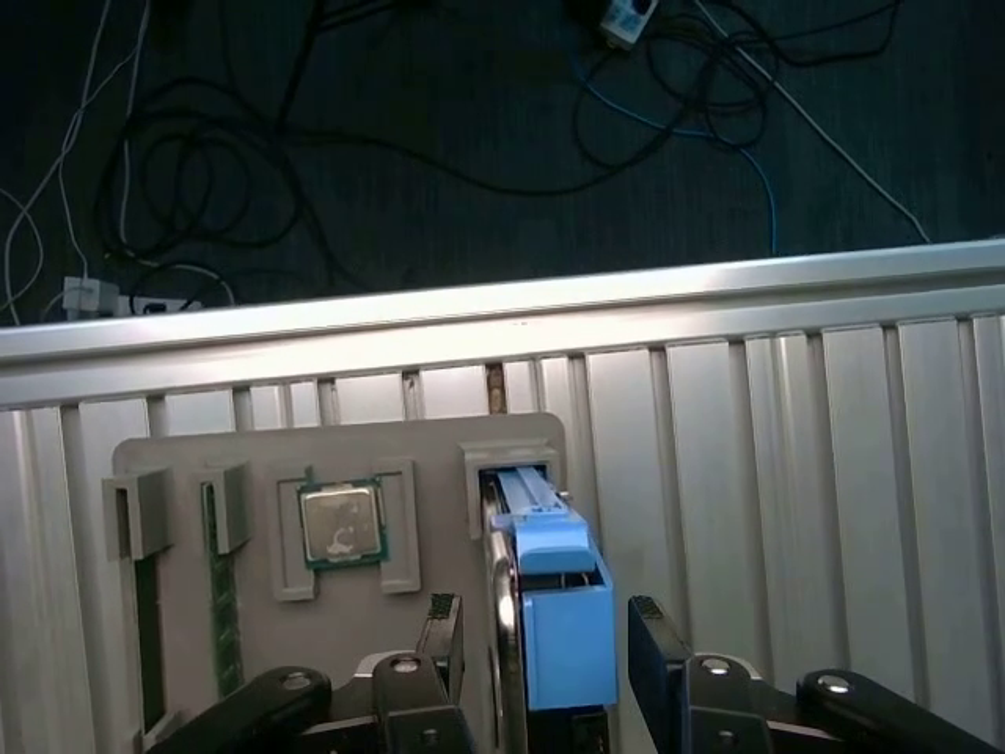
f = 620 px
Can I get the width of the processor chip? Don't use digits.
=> three centimetres
